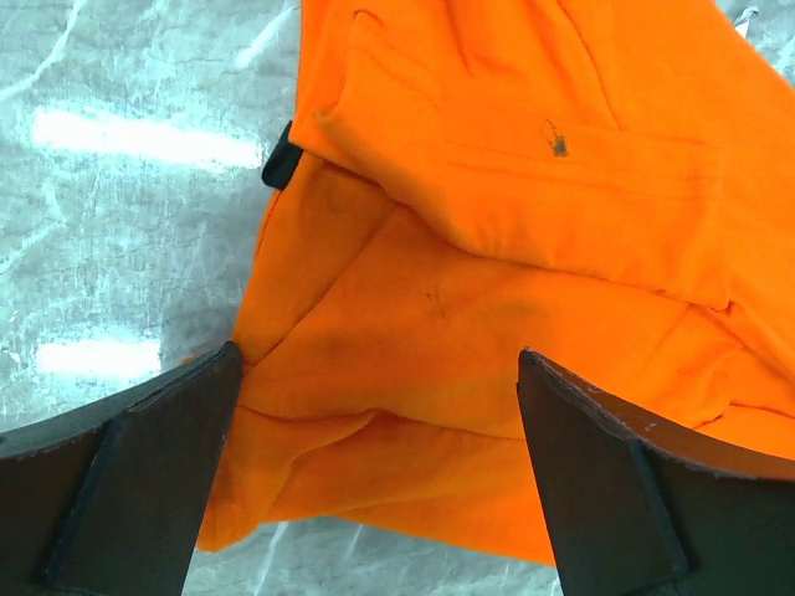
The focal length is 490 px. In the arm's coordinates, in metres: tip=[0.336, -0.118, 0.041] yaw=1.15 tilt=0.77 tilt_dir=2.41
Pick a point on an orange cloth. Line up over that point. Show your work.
Orange cloth: at (559, 179)
Where the gripper would land: (358, 338)
Error right in the image ~ 0.075 m
Error up in the image ~ 0.058 m
Image right, in the arm's axes = (cos(yaw), sin(yaw)) = (cos(1.15), sin(1.15)) = (0.408, 0.913)
Image up, in the arm's axes = (-sin(yaw), cos(yaw)) = (-0.913, 0.408)
Move = error right * image right + error up * image up = 0.075 * (0.408, 0.913) + 0.058 * (-0.913, 0.408) = (-0.022, 0.092) m
New position = tip + move = (0.336, -0.118) + (-0.022, 0.092) = (0.314, -0.026) m
Length of the move = sqrt((-0.022)**2 + 0.092**2) = 0.095 m
Lined up before moving (within 0.02 m)? 0.095 >= 0.02, so no
